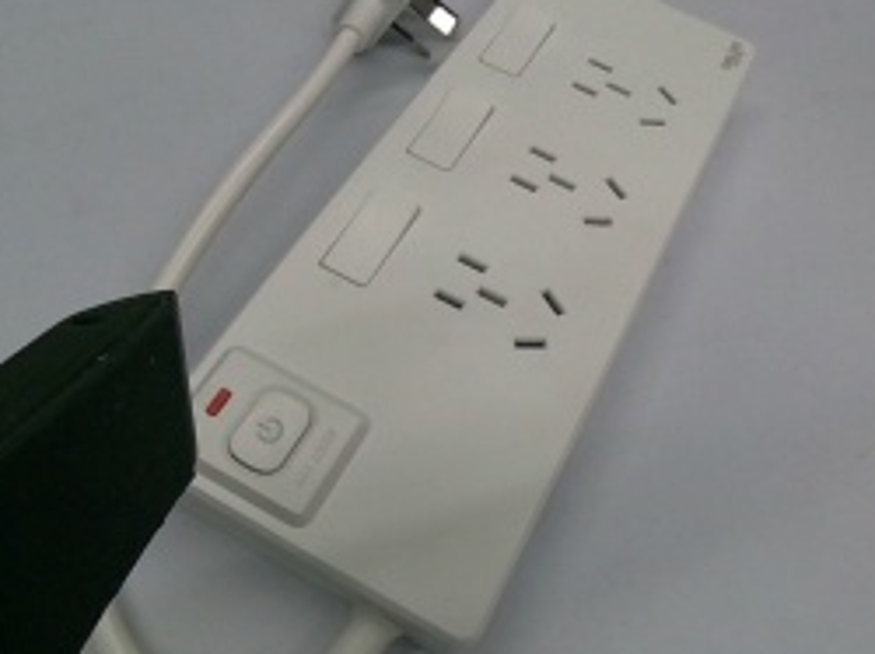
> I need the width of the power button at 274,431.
1.3 cm.
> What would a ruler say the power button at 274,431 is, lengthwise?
1.8 cm.
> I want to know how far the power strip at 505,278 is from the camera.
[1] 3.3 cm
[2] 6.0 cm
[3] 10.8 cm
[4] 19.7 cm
4
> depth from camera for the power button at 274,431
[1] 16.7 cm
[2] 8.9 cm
1
